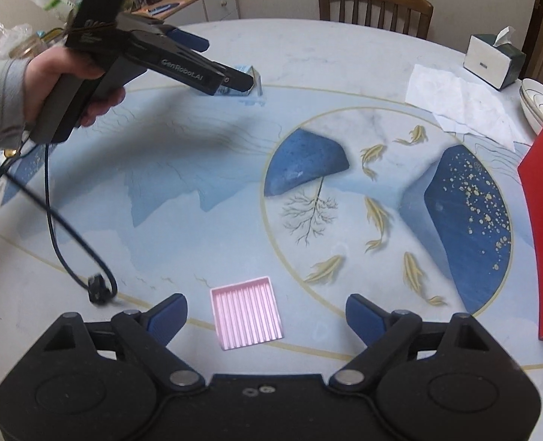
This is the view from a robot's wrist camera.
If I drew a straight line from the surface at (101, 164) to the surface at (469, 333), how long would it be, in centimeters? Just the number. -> 36
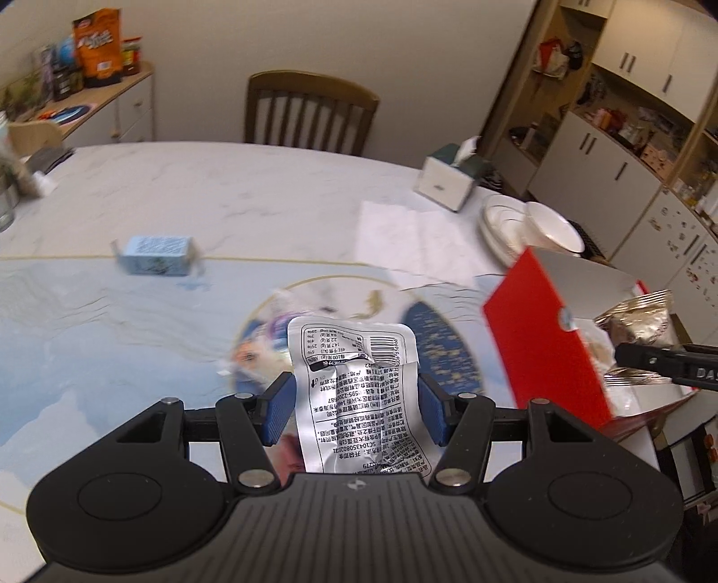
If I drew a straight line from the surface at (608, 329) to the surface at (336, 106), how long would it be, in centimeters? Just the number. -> 110
